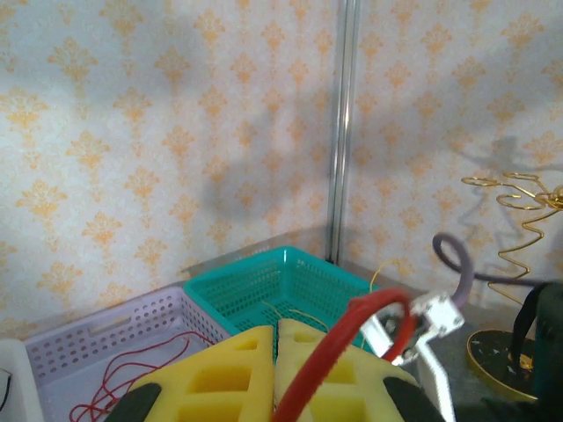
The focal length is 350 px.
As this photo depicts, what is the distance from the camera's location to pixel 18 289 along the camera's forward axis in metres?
0.48

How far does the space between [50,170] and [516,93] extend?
0.74 m

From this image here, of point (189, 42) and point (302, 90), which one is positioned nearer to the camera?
point (189, 42)

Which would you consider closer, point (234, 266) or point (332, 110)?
point (234, 266)

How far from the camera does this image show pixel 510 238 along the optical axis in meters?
0.64

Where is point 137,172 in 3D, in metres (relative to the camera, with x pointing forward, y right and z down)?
(0.557, -0.225, -0.063)

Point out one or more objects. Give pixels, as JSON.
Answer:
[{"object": "red cable", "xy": [355, 318]}]

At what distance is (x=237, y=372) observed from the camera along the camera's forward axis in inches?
2.82

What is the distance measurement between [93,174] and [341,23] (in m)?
0.61

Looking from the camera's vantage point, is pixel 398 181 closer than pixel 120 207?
No

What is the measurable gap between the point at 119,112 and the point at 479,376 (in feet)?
2.27

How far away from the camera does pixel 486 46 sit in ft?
1.98

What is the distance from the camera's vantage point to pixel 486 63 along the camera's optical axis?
608mm

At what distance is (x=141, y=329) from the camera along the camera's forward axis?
605 mm

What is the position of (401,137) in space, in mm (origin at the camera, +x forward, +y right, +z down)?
(753, 271, -162)

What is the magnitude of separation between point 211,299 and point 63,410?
0.869 feet

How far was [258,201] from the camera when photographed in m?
0.75

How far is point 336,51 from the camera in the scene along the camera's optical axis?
30.98 inches
